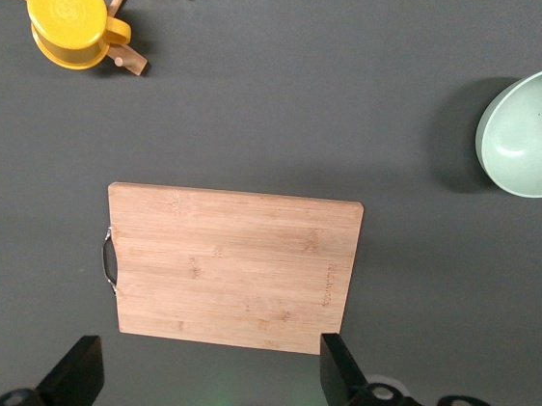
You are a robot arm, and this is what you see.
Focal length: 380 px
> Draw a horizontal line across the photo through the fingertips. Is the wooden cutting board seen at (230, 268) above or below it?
The wooden cutting board seen at (230, 268) appears above the fingertips in the photo.
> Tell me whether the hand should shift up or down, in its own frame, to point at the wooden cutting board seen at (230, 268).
It's down in the gripper's frame.
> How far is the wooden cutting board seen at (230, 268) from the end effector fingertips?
Close to 34.9 cm.
